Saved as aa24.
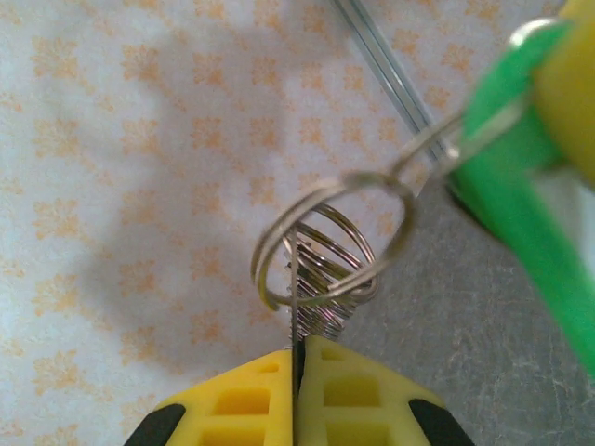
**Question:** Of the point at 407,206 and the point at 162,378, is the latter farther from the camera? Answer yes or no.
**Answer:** No.

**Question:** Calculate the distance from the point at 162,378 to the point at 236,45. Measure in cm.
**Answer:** 50.0 centimetres.

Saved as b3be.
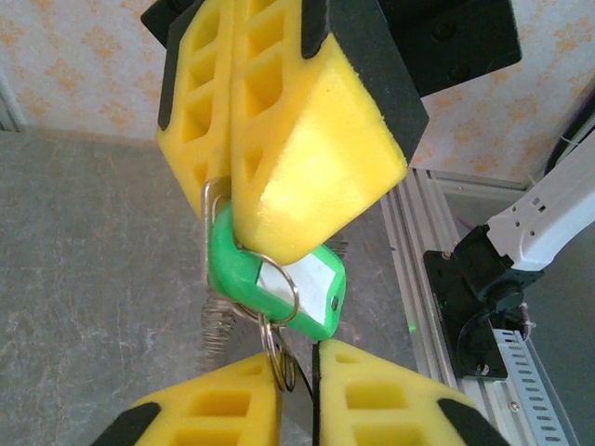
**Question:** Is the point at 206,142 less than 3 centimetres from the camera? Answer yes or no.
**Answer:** No.

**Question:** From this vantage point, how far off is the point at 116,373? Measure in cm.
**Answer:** 39.8 centimetres.

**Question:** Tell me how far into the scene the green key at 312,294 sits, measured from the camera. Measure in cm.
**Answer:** 8.2 centimetres.

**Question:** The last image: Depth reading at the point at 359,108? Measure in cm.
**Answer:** 6.7 centimetres.

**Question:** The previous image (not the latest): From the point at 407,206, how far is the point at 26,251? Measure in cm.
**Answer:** 66.0 centimetres.

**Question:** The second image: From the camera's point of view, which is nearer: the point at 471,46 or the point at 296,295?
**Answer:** The point at 296,295.

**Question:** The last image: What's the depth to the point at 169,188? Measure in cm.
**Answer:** 59.8 centimetres.

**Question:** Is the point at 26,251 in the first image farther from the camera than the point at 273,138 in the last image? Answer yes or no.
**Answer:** Yes.

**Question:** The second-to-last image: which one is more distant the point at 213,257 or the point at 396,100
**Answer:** The point at 396,100.

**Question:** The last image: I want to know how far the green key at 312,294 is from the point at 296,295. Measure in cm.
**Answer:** 0.8 centimetres.

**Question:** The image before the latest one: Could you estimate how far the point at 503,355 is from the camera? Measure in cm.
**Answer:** 46.0 centimetres.

